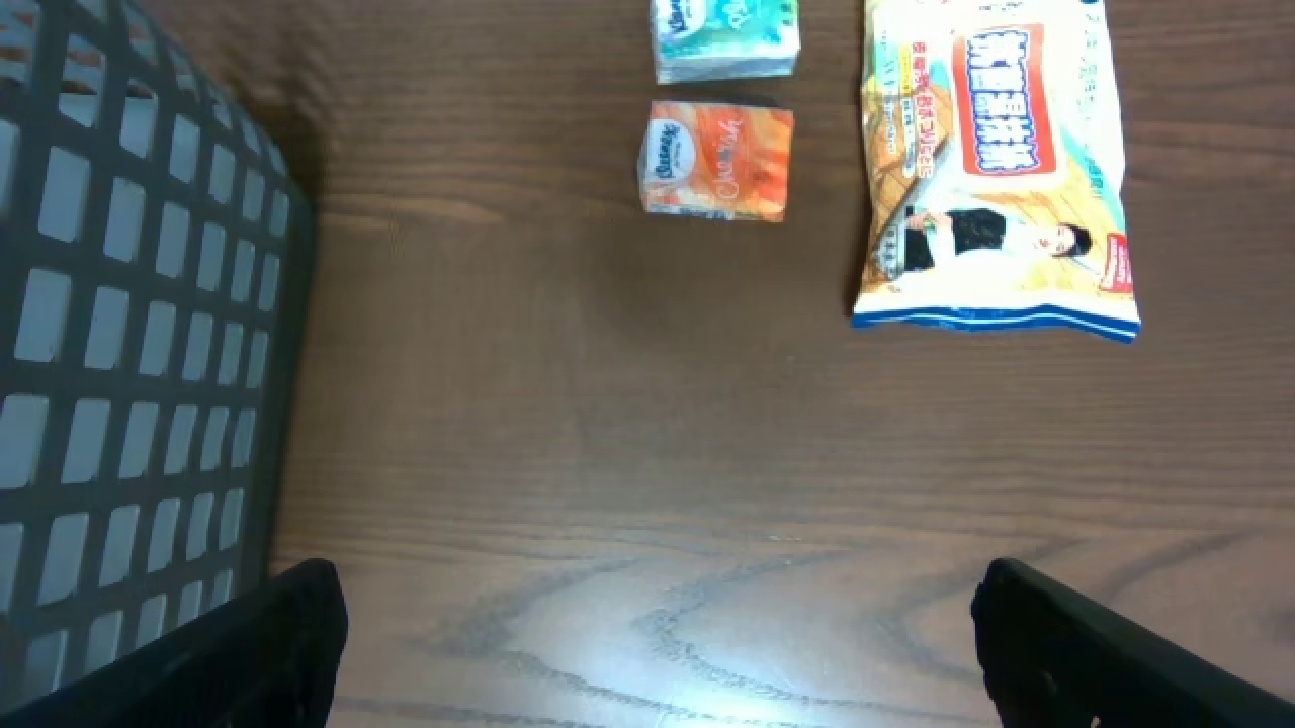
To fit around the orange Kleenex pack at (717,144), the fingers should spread 7.3 centimeters.
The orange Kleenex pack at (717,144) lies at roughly 32.6 centimeters from the camera.
